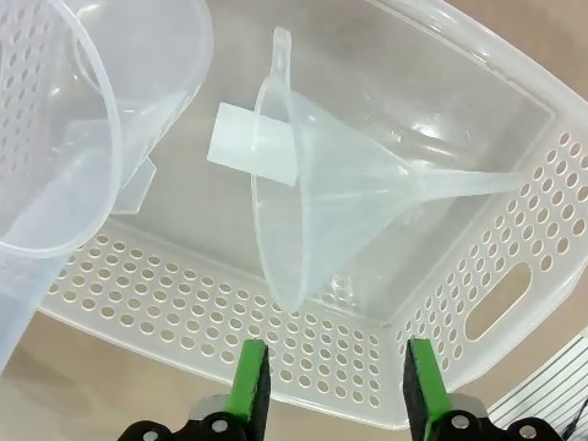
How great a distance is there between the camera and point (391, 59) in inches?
7.98

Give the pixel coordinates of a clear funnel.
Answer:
[337,197]

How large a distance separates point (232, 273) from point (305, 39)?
153 mm

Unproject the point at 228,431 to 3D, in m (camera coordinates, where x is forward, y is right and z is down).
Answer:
(0.095, -0.016, 0.049)

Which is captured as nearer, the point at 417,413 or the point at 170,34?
the point at 417,413

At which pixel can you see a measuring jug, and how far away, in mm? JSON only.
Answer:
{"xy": [44, 124], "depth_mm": 232}

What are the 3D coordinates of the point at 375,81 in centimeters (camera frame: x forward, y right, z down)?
(21.0, 3.9, -6.9)

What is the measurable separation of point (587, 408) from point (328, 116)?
711mm

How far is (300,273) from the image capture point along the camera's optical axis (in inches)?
10.90

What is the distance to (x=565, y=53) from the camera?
0.186 m

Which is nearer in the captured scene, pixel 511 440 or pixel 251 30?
pixel 511 440

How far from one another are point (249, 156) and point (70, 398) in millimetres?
362

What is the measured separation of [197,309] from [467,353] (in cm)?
15.5

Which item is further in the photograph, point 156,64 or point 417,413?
point 156,64

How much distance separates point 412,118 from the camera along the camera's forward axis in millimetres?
218

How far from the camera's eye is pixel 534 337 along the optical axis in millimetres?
302

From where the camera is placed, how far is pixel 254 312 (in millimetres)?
271

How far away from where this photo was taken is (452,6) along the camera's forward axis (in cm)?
18.2

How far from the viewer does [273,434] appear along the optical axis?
409 mm
